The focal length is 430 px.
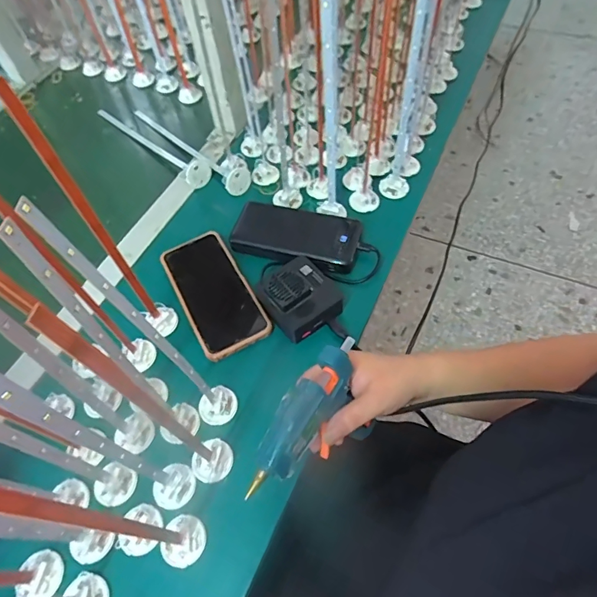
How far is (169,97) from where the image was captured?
29.06 inches

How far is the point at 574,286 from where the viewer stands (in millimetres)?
1310

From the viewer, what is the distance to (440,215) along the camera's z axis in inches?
58.93

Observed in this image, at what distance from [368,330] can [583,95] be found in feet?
4.529

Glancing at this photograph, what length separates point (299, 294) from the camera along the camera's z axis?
0.461 metres

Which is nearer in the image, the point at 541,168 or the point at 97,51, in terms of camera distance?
the point at 97,51

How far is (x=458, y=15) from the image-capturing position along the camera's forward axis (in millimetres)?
784

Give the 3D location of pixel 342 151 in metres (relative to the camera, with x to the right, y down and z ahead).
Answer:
(0.063, -0.212, 0.622)

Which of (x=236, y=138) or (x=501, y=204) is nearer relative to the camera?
(x=236, y=138)

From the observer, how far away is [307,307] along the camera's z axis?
1.518ft

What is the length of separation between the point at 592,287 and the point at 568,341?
1.103 metres

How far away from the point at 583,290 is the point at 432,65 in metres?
0.958

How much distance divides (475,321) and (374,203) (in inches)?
33.25

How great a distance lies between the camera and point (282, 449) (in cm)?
32.5

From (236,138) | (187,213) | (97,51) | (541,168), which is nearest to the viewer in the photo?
(187,213)

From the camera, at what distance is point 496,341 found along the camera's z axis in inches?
48.62

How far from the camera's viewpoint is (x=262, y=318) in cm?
48.0

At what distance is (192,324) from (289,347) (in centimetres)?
11.4

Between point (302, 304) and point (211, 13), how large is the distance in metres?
0.382

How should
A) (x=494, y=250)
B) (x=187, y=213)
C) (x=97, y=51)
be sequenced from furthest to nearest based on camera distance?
1. (x=494, y=250)
2. (x=97, y=51)
3. (x=187, y=213)

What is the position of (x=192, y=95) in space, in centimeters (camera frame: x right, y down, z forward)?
(-17.9, -34.2, 72.7)

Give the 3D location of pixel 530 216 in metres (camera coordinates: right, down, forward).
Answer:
(0.787, -0.280, 1.468)

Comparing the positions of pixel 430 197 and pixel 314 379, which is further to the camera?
pixel 430 197
